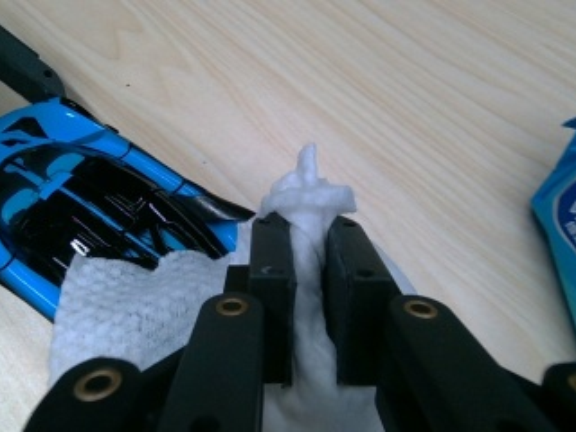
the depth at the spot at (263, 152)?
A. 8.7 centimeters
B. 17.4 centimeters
B
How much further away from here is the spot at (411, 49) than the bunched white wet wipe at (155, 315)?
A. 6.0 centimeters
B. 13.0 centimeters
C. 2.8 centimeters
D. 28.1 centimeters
B
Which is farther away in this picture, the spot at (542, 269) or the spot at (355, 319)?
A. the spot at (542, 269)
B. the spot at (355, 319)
A
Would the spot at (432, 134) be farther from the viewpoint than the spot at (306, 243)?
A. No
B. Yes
B
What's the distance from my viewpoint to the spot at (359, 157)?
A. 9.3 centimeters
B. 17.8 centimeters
B
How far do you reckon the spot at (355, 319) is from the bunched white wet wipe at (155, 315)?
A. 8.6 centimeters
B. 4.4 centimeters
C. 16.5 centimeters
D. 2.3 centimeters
B
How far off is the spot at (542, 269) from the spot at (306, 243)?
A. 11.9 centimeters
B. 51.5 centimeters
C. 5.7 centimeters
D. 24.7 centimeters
A
